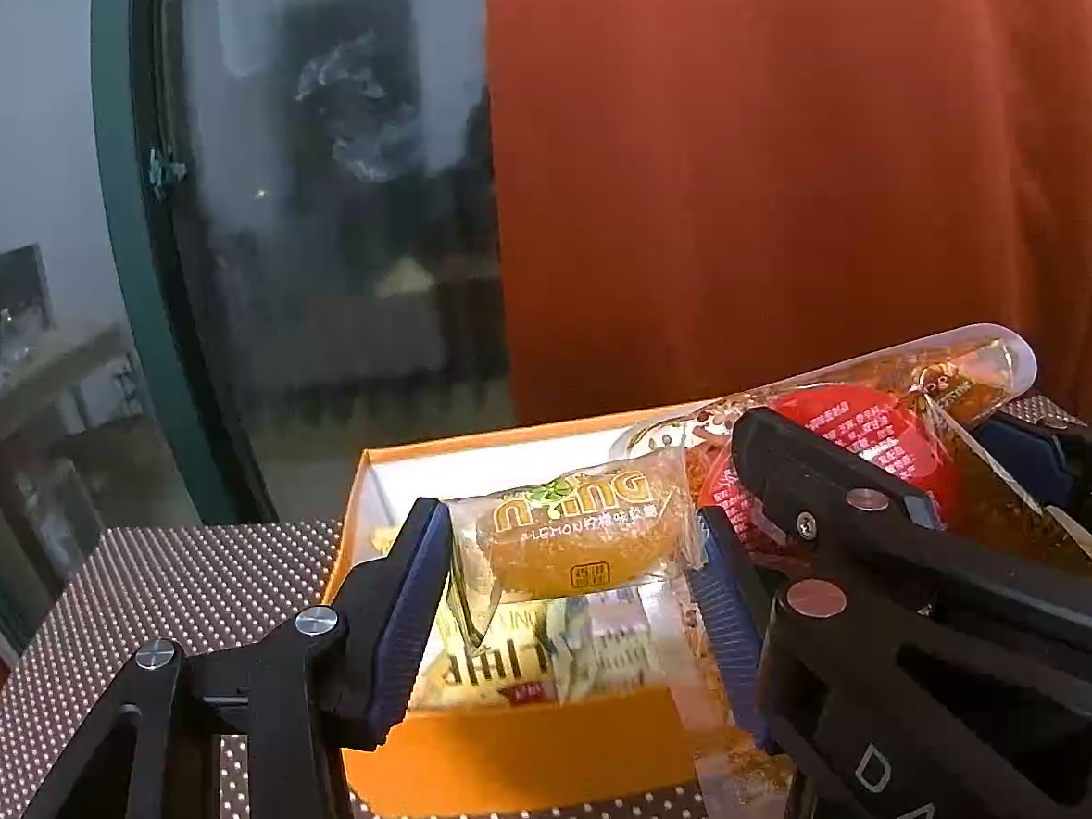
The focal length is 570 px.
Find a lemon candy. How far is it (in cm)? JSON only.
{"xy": [576, 534], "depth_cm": 10.4}
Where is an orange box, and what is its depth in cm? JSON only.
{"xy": [523, 751], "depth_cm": 20.3}
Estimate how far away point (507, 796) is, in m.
0.223
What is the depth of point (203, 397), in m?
0.586
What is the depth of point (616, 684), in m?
0.242
